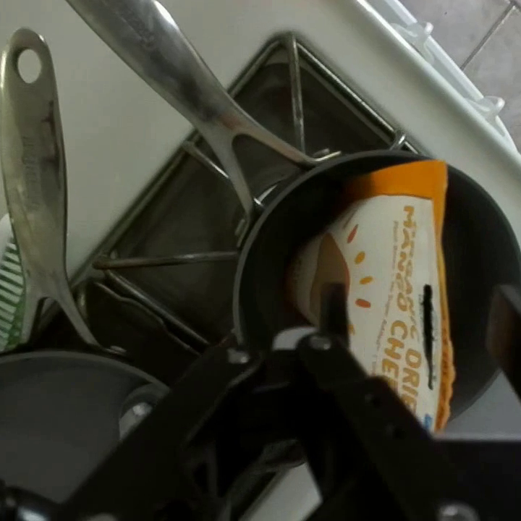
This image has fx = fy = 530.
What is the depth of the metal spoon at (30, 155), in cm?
26.1
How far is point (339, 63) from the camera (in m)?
0.375
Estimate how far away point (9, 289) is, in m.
0.333
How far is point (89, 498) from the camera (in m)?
0.079
